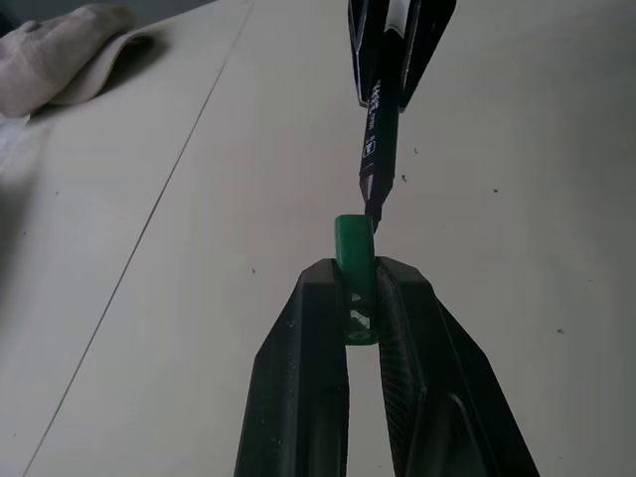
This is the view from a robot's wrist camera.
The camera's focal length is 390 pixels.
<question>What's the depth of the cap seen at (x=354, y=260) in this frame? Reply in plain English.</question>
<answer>The cap seen at (x=354, y=260) has a depth from the camera of 95 mm.</answer>
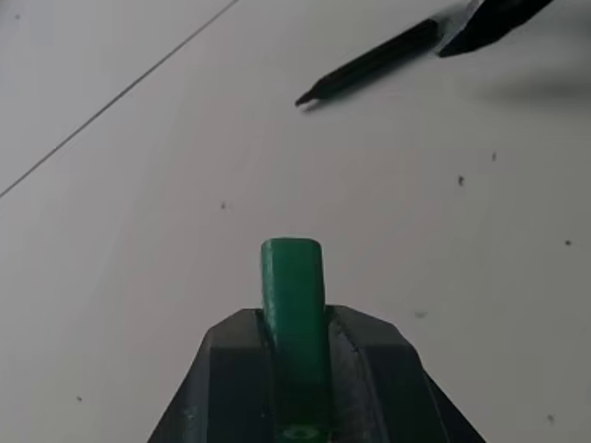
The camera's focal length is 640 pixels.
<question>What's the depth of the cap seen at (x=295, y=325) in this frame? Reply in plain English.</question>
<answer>The cap seen at (x=295, y=325) has a depth from the camera of 93 mm.</answer>
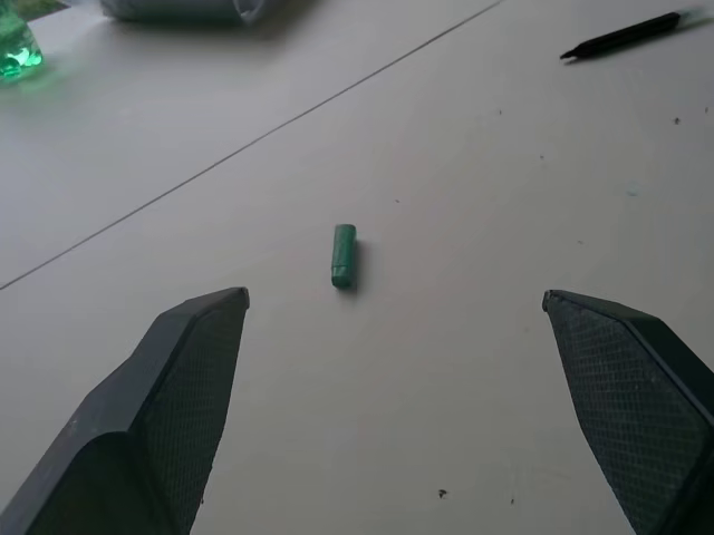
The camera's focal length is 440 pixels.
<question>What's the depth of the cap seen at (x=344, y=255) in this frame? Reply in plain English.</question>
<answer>The cap seen at (x=344, y=255) has a depth from the camera of 195 mm.</answer>
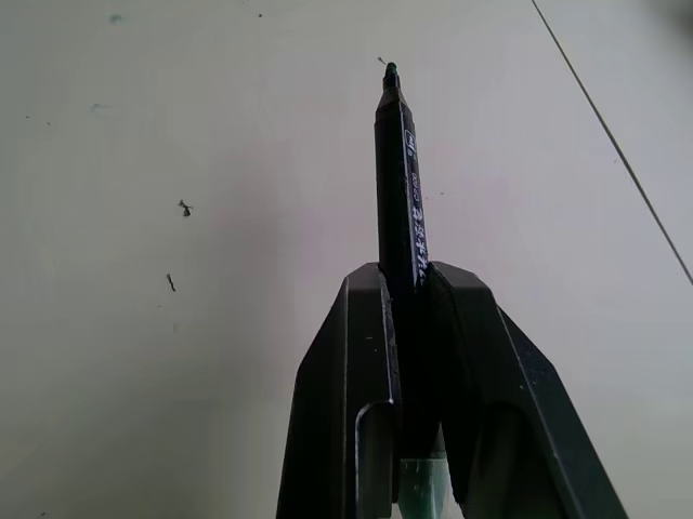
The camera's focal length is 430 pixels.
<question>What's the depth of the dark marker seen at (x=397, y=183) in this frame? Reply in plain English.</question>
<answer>The dark marker seen at (x=397, y=183) has a depth from the camera of 93 mm.</answer>
